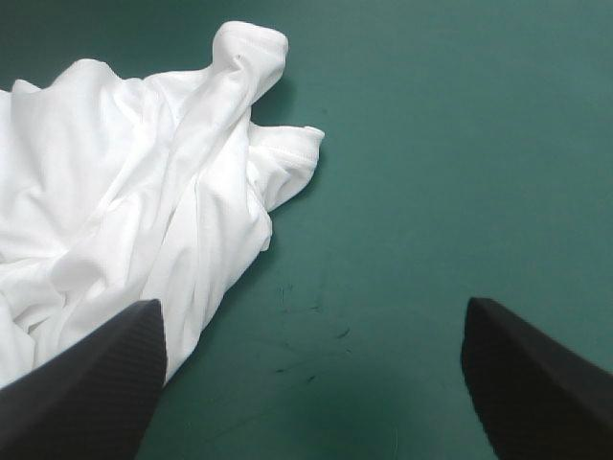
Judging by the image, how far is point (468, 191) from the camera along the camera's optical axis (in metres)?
0.32

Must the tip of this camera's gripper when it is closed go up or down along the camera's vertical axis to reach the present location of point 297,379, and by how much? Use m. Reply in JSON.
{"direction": "down", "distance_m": 0.070}

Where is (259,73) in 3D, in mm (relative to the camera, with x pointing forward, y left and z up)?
(325, 32, 92)

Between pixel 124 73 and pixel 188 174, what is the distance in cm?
11.6

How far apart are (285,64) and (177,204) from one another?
137mm

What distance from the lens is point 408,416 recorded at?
0.895 feet

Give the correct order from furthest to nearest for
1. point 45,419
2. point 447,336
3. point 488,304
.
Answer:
point 447,336
point 488,304
point 45,419

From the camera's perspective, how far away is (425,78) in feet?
1.15

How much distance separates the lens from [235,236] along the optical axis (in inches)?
11.34

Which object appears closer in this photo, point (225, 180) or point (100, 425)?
point (100, 425)

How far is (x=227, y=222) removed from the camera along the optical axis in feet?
0.94

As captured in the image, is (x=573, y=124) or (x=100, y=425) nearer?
(x=100, y=425)

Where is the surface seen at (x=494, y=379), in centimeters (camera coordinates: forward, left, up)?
(10.4, -4.1, -3.7)

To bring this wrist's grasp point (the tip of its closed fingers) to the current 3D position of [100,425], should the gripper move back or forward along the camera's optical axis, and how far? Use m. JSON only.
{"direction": "back", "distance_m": 0.034}

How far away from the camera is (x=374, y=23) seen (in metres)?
0.37

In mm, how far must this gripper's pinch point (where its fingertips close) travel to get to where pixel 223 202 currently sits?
174

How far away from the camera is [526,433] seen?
0.300 ft

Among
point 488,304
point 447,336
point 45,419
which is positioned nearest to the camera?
point 45,419

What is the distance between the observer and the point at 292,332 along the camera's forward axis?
0.960ft

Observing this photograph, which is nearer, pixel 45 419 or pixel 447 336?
pixel 45 419

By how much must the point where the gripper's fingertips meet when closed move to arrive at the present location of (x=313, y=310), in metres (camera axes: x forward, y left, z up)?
(0.174, -0.004, -0.032)

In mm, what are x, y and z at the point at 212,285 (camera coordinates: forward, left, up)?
(285, 56, -47)

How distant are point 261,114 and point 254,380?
183 mm

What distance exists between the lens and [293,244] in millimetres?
312

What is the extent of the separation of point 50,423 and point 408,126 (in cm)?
30.2

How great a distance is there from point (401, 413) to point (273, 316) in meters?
0.09

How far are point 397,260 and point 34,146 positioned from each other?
247 millimetres
